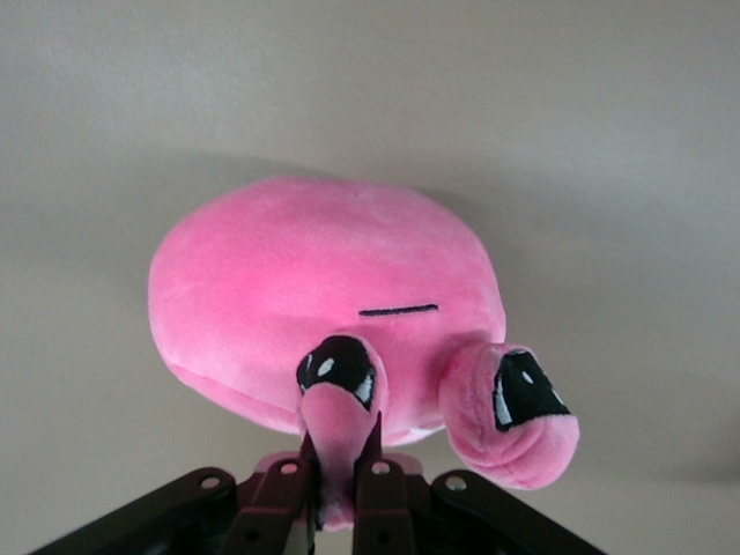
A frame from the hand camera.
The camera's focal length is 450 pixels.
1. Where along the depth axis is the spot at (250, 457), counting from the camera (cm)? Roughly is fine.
41 centimetres
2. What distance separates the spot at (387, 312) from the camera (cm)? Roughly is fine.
24 centimetres
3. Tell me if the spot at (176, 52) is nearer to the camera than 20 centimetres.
No
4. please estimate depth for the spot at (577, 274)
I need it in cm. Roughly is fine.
37 centimetres
